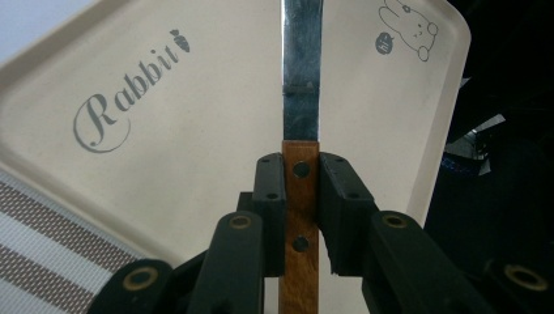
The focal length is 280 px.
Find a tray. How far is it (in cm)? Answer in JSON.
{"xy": [141, 105], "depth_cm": 17.7}
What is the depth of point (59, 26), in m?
0.17
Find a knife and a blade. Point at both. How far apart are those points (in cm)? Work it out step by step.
Knife: pixel (297, 179), depth ≈ 9.3 cm
Blade: pixel (294, 33), depth ≈ 9.5 cm
Gap across the image ≈ 4.9 cm
Depth gap = 9.5 - 9.3 = 0.2 cm
Straight-line distance = sqrt(gap across the image^2 + depth gap^2) = sqrt(4.9^2 + 0.2^2) = 4.9 cm
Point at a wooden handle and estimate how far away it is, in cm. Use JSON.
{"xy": [298, 283], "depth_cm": 9.9}
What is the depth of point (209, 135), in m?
0.19
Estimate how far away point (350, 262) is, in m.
0.07
